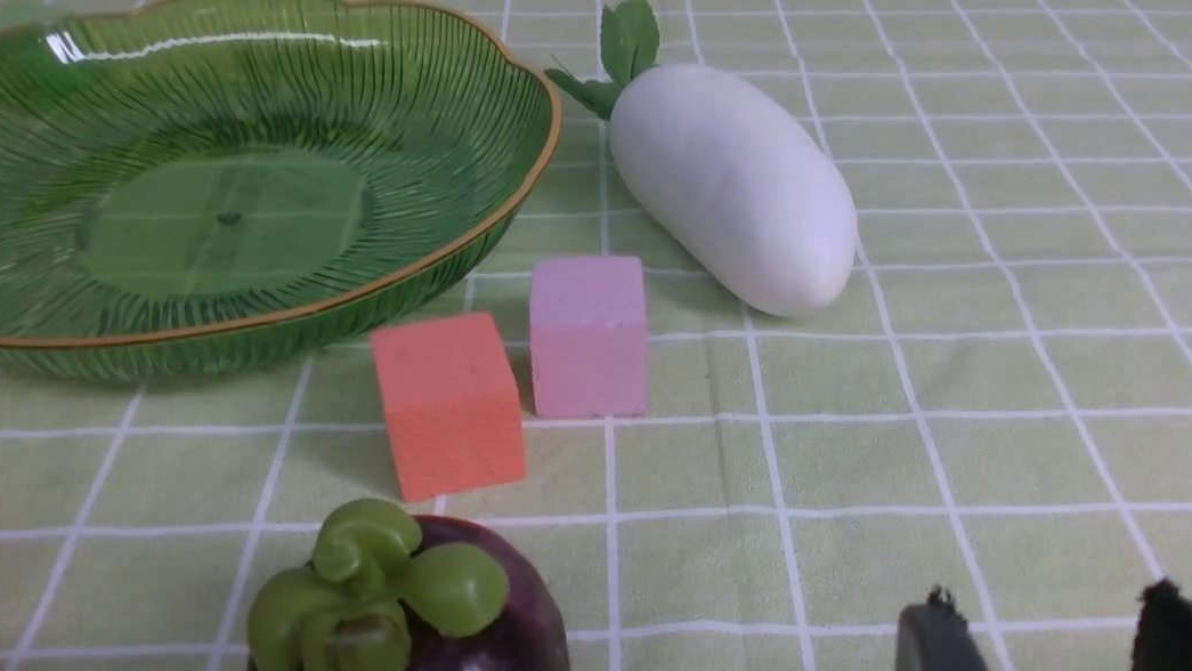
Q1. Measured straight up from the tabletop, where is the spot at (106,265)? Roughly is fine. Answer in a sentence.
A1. The spot at (106,265) is 0 inches above the tabletop.

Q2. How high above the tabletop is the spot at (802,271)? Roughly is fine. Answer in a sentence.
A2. The spot at (802,271) is 1 inch above the tabletop.

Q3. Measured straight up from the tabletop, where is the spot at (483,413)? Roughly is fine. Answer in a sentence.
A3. Relative to the tabletop, the height of the spot at (483,413) is 1 inch.

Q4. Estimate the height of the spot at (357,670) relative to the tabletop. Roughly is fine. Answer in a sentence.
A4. The spot at (357,670) is 2 inches above the tabletop.

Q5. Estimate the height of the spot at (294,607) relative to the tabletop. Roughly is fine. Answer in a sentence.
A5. Measured up from the tabletop, the spot at (294,607) is at 2 inches.

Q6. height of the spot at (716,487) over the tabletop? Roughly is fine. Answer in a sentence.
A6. Measured up from the tabletop, the spot at (716,487) is at 0 inches.

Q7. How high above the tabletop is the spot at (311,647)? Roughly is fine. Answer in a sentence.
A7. Measured up from the tabletop, the spot at (311,647) is at 2 inches.

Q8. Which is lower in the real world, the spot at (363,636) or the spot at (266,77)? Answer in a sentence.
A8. Of the spot at (363,636) and the spot at (266,77), the spot at (266,77) is lower.

